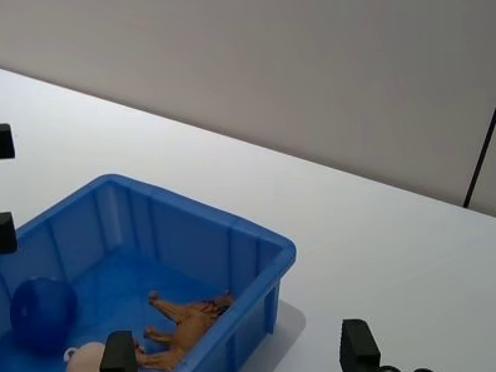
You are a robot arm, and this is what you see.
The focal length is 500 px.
1. What would you say the width of the dark blue ball is in centimetres?
4.4cm
2. From this vantage point, how far off is the dark blue ball in centimetres?
33.3cm
